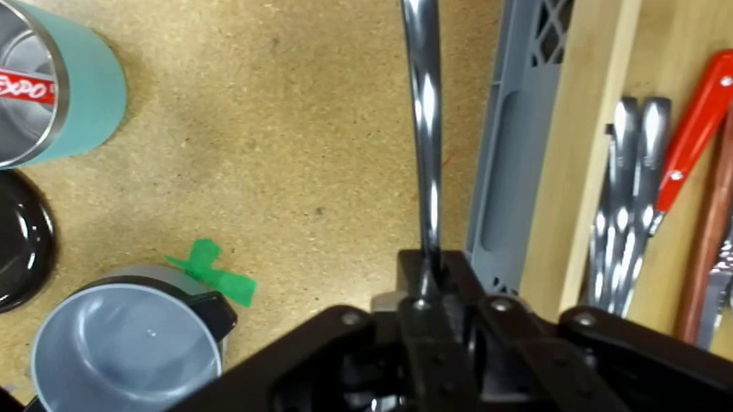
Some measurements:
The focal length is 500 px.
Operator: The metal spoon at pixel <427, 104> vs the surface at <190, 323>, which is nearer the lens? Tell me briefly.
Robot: the metal spoon at pixel <427, 104>
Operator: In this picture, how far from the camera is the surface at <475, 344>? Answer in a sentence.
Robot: I'd say 131 millimeters.
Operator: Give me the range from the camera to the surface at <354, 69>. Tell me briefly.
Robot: Around 369 millimeters.
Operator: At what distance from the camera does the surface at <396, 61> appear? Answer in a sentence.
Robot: I'd estimate 372 millimeters.
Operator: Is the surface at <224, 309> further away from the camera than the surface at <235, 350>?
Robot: No
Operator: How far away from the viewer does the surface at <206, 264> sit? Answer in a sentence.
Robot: Its depth is about 383 millimeters.
